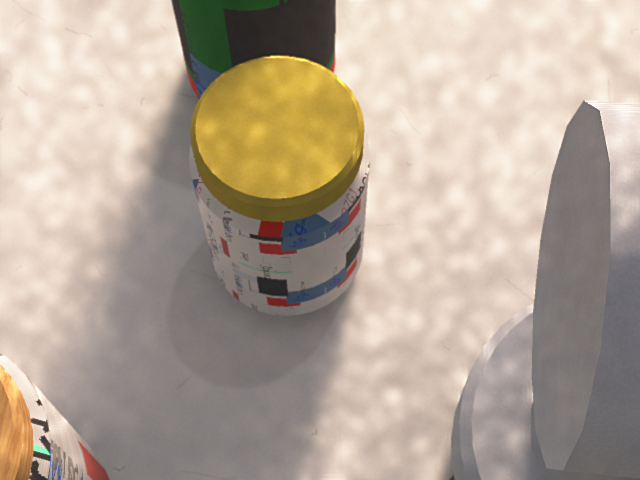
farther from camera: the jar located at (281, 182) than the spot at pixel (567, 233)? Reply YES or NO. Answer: YES.
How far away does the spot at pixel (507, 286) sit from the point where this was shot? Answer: The spot at pixel (507, 286) appears at a camera distance of 427 mm.
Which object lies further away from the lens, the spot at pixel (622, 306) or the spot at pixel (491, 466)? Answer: Of the spot at pixel (622, 306) and the spot at pixel (491, 466), the more distant from the viewpoint is the spot at pixel (491, 466).
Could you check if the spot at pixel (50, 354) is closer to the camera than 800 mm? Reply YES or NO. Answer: YES.
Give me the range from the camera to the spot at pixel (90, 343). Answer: The range from the camera to the spot at pixel (90, 343) is 418 mm.
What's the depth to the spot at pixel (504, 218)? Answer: Looking through the camera, the spot at pixel (504, 218) is about 441 mm away.
